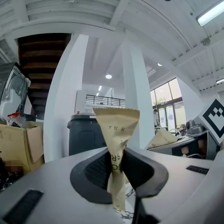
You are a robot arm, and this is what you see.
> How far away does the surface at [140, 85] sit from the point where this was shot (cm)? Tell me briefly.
Close to 73 cm.
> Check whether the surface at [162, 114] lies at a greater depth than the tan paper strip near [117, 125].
yes
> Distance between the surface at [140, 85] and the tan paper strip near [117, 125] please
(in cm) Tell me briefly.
About 76 cm apart.
